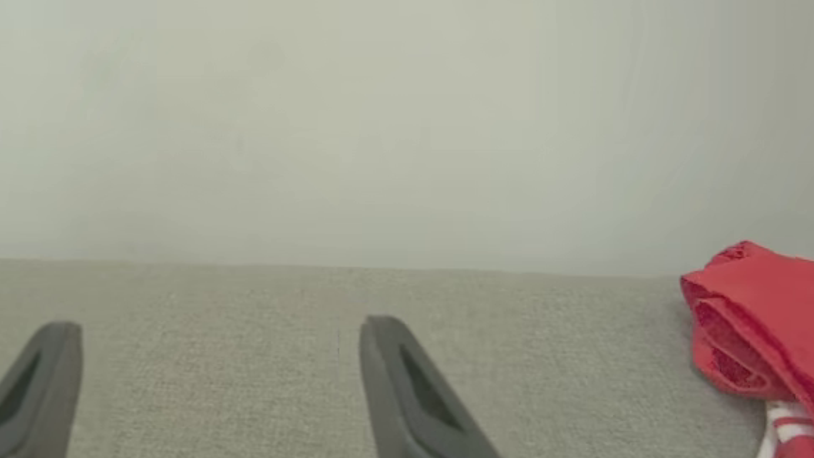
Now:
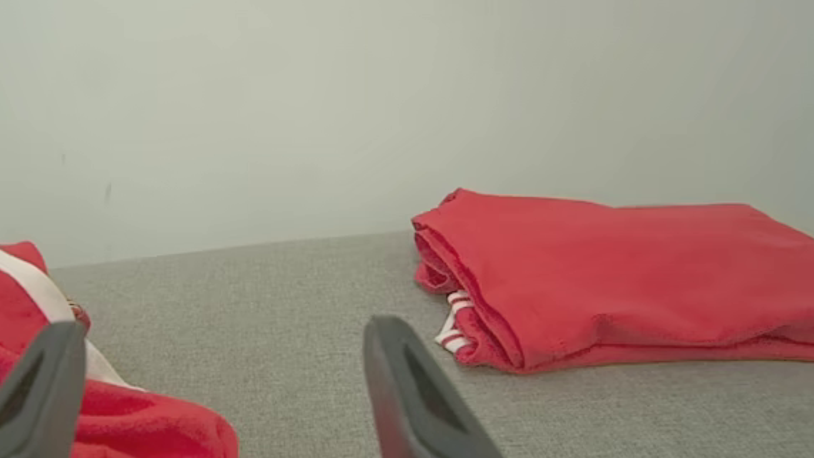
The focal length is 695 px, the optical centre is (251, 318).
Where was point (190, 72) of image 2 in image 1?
[385, 49]
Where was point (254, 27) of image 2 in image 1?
[474, 2]
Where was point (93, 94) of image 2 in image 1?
[265, 66]
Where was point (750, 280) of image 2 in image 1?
out of view
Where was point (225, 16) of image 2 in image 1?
out of view
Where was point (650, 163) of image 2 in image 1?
out of view
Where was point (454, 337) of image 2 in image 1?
out of view
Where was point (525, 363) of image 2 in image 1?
out of view
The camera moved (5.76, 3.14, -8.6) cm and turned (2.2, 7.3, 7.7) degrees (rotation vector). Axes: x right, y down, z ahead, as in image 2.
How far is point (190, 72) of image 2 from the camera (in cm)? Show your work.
Match in image 1: (385, 49)
Lens distortion: small
Without the rotation = (385, 49) rotated by (-2.2, -7.3, -7.7) degrees = (260, 73)
Parallax in x = 260 − 190 = 70 px
Pixels from centre = 260 − 251 = 9 px
Depth = (focal length × move right − pixels from centre × move ahead) ÷ parallax = (695 × 5.76 − 9 × (-8.6)) ÷ 70 = (4003.2 − (-77.4)) ÷ 70 = 4080.6 ÷ 70 = 58.3 cm
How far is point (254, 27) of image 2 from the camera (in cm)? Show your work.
Match in image 1: (474, 2)
Lens distortion: small
Without the rotation = (474, 2) rotated by (-2.2, -7.3, -7.7) degrees = (337, 22)
Parallax in x = 337 − 254 = 83 px
Pixels from centre = 337 − 251 = 86 px
Depth = (focal length × move right − pixels from centre × move ahead) ÷ parallax = (695 × 5.76 − 86 × (-8.6)) ÷ 83 = (4003.2 − (-739.6)) ÷ 83 = 4742.8 ÷ 83 = 57.1 cm
